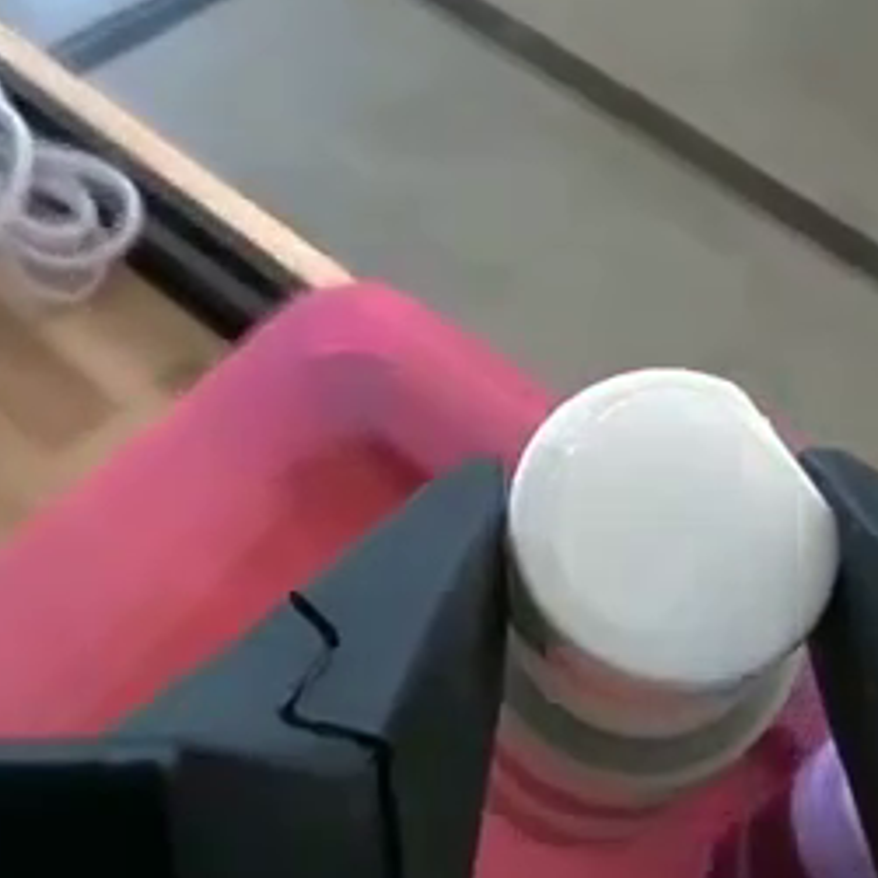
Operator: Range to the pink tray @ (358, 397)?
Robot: about 27.7 cm
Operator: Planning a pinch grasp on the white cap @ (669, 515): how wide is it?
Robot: about 2.4 cm
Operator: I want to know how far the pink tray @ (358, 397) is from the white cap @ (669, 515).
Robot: about 19.7 cm
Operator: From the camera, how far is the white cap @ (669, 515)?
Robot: about 8.9 cm
